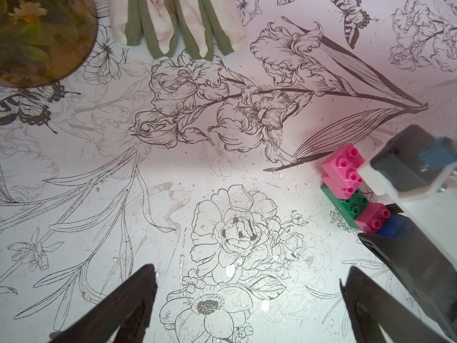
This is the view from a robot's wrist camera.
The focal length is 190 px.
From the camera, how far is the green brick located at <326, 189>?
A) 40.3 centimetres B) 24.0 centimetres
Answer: B
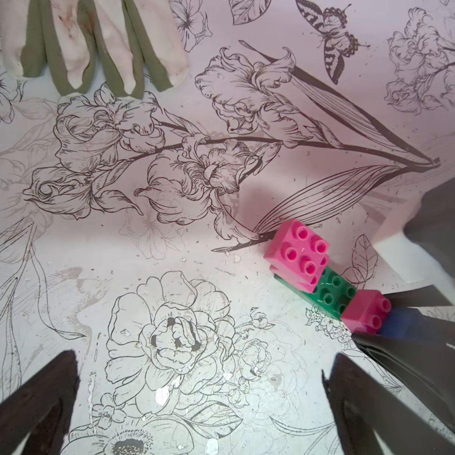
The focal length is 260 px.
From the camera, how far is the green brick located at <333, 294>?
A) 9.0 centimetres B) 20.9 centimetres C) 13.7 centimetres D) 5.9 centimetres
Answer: B
